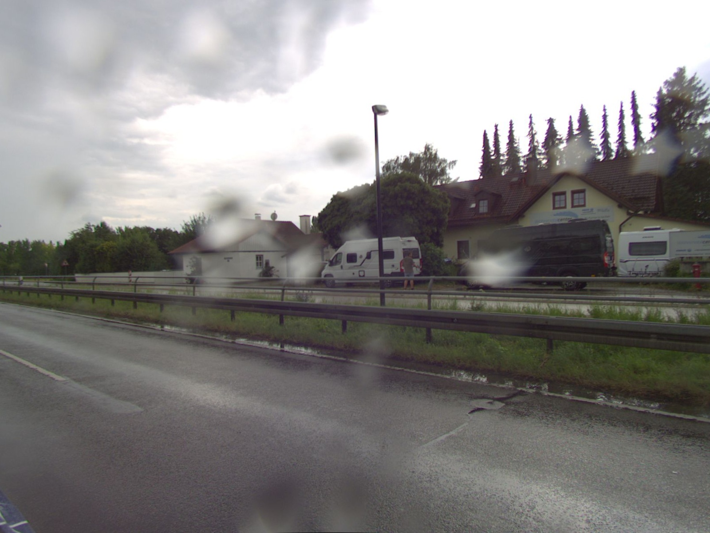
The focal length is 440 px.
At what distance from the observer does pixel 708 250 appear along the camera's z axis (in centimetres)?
1799

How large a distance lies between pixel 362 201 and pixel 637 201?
16763 mm

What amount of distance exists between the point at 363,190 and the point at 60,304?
18068mm

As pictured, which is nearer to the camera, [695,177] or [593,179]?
[593,179]

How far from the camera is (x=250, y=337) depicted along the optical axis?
9.81 m

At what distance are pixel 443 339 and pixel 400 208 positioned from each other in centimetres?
1960

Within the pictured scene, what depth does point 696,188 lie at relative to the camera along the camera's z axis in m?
40.6

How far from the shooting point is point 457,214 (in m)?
35.4

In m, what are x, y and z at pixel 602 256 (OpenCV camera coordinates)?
(9.38, -0.38, 17.30)

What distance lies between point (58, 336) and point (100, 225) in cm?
6051

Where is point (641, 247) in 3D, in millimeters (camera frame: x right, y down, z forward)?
(13927, -898, 22322)

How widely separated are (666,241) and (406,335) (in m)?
19.3

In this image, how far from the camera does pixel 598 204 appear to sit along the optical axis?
29028 millimetres

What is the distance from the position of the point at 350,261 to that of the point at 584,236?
11820 mm

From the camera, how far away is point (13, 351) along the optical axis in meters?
8.22

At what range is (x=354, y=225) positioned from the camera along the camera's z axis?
89.8 ft

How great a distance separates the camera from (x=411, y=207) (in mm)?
27160

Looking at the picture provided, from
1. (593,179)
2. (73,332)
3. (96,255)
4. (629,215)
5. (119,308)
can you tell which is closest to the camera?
(73,332)

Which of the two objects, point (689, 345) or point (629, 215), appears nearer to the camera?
point (689, 345)

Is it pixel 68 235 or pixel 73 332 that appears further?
pixel 68 235

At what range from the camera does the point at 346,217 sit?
1117 inches

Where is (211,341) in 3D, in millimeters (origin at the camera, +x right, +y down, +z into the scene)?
(-3518, 1785, 10699)

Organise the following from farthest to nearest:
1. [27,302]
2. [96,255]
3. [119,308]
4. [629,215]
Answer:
[96,255]
[629,215]
[27,302]
[119,308]
